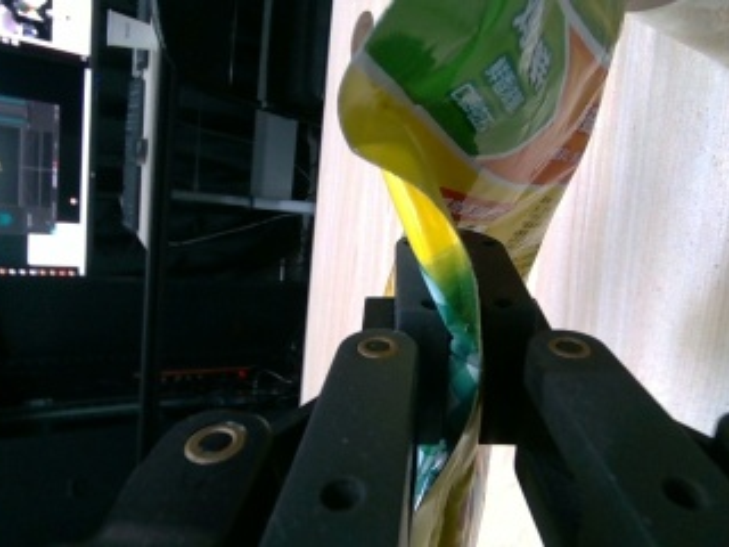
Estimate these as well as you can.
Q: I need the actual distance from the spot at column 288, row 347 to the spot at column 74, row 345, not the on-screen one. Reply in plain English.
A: 728 mm or so.
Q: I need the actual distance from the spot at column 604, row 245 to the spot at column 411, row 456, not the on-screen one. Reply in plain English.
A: 218 mm or so.
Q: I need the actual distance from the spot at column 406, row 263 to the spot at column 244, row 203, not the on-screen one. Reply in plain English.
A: 1757 mm or so.
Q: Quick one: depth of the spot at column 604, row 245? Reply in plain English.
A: The camera is 240 mm from the spot at column 604, row 245.
